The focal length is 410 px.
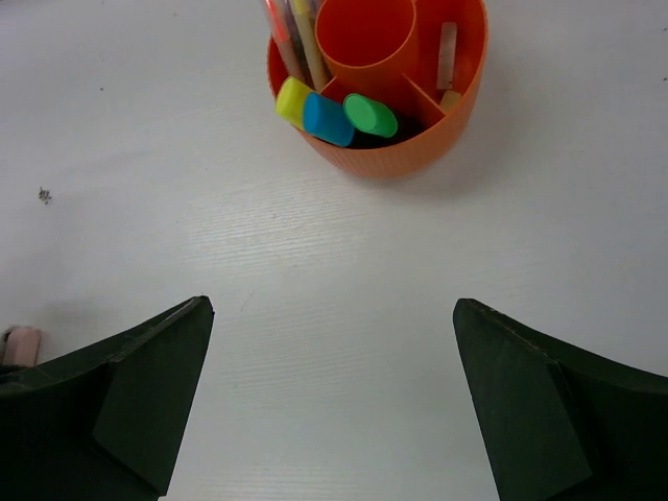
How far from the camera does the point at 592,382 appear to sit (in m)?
0.070

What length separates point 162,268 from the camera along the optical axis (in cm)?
40.1

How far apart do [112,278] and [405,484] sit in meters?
0.334

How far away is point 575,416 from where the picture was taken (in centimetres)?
7.4

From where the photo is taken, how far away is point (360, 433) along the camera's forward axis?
0.336 meters

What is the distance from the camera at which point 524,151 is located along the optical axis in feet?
1.078

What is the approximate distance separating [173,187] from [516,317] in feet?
1.092

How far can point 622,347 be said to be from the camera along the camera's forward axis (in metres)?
0.296

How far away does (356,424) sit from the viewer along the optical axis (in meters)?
0.338

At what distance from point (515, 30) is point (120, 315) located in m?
0.446

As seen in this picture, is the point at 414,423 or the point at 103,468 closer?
the point at 103,468

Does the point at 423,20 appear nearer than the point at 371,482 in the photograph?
Yes

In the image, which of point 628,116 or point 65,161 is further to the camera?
point 65,161

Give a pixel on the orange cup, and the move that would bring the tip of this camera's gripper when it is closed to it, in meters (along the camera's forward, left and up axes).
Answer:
(418, 156), offset (0.133, -0.060, 0.084)

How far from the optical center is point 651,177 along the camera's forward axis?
304mm

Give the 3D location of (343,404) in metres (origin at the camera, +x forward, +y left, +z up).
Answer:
(0.342, -0.011, -0.130)

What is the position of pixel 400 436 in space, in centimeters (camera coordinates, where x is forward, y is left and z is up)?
(32.8, -5.6, -15.1)

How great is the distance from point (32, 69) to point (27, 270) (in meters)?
0.235
